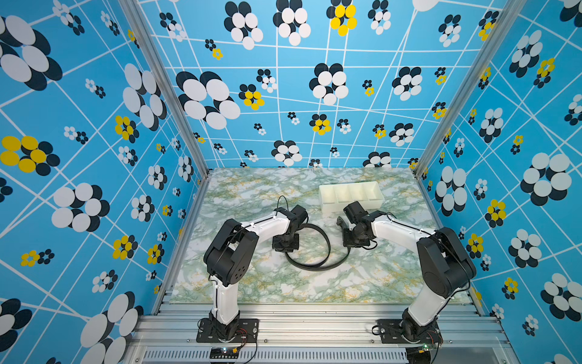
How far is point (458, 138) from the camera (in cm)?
96.3
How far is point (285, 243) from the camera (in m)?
0.810
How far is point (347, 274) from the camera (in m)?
0.875
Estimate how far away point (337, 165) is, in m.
1.248
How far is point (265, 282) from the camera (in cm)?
85.8
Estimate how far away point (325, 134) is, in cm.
108.6
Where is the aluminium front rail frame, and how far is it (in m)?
(312, 324), 0.796 m
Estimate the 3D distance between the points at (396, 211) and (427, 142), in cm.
39.3
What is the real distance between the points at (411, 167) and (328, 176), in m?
0.473
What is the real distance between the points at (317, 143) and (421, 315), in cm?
81.7
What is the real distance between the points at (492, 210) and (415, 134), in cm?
46.6
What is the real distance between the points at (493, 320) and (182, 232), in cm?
129.1
